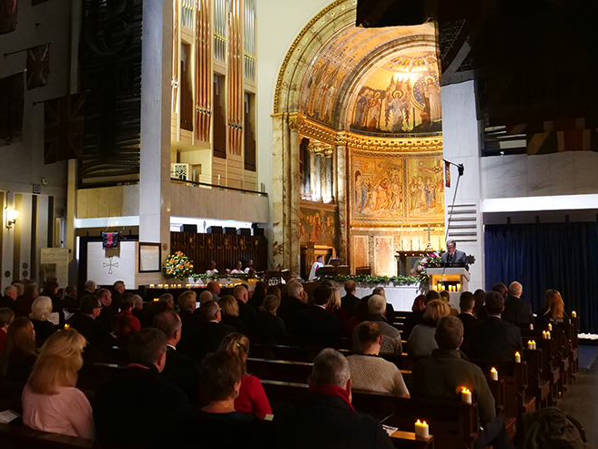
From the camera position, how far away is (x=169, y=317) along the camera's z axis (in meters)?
4.01

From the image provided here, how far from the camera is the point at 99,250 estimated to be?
1478 cm

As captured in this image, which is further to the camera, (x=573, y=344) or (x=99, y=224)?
(x=99, y=224)

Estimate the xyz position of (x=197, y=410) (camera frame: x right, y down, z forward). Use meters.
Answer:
(-0.55, 1.01, 3.39)

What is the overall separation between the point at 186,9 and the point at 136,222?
6360 mm

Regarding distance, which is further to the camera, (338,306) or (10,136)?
(10,136)

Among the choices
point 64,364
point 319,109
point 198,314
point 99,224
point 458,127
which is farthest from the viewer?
point 319,109

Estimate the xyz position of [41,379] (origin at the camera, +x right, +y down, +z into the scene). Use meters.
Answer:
(-1.27, 0.76, 3.05)

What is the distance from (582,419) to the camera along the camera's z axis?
6.31m

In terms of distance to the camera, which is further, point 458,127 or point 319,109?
point 319,109

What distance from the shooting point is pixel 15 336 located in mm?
4076

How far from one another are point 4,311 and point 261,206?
14868 millimetres

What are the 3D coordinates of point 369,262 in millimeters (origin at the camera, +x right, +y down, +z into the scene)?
(2638, 1423, 23332)

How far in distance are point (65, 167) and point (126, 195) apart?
82.8 inches

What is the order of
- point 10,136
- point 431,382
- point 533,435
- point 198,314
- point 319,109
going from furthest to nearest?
point 319,109 → point 10,136 → point 198,314 → point 431,382 → point 533,435

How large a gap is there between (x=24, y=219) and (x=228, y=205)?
18.4 feet

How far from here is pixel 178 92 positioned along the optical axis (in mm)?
17630

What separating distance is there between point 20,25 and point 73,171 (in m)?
3.95

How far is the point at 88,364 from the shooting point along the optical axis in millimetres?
4715

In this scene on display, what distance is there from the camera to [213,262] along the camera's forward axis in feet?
56.5

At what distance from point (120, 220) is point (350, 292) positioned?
9915 millimetres

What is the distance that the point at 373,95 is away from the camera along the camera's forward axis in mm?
23680

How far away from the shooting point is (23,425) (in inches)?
119
